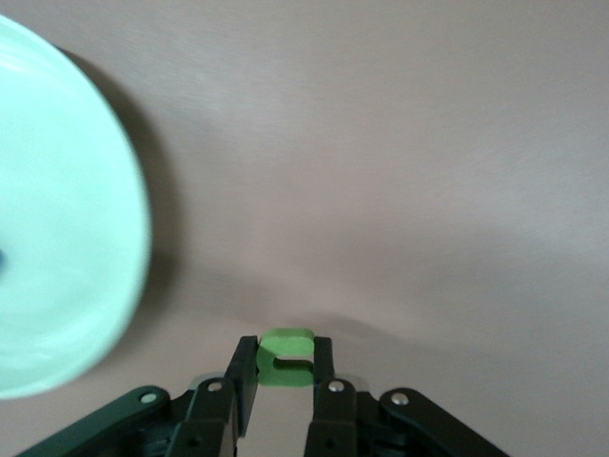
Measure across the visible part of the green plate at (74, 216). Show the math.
True size ~ 15.3 cm
Edge pixels: (75, 67), (75, 376)
Size in the image = 376 - 67 = 309 px
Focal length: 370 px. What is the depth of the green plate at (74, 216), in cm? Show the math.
Distance = focal length * true size / size in the image = 370 * 15.3 / 309 = 18.3 cm
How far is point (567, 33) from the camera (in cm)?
17.7
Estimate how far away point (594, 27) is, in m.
0.176
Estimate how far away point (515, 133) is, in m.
0.186
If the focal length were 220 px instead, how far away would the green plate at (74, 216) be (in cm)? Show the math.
Distance = focal length * true size / size in the image = 220 * 15.3 / 309 = 10.9 cm
